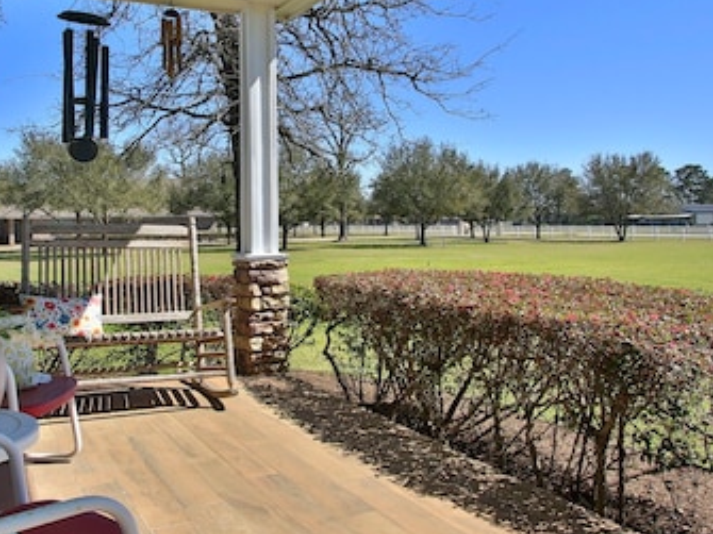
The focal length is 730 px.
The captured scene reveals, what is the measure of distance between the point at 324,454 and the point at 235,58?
5.03 m

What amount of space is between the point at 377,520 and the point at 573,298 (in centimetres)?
139

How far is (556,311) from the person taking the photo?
2.97 m

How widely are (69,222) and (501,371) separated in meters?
2.87

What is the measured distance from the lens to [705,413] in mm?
2431

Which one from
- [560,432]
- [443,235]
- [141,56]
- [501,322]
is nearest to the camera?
[501,322]

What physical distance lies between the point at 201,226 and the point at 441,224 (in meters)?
26.9

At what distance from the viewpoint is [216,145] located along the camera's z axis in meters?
7.98

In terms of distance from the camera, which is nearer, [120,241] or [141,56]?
[120,241]

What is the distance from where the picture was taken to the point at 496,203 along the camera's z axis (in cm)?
3483

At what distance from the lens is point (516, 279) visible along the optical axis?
414 centimetres

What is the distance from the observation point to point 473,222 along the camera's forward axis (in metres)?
33.2

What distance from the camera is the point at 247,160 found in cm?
491

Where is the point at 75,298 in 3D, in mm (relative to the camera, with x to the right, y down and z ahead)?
(-1709, 192, 4365)

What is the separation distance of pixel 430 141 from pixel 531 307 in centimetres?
2331

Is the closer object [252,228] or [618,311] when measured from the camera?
[618,311]

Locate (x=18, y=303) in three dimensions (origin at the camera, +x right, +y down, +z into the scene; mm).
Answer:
(-2056, 218, 4342)

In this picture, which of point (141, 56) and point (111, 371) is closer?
point (111, 371)

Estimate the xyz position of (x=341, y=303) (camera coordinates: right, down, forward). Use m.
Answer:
(-0.09, 0.21, 4.34)

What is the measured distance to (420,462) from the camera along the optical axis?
3.28 m

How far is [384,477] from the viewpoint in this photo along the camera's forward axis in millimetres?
3098

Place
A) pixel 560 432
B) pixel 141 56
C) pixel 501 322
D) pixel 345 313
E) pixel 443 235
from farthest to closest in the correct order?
pixel 443 235 → pixel 141 56 → pixel 345 313 → pixel 560 432 → pixel 501 322

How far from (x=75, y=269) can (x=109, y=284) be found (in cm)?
23
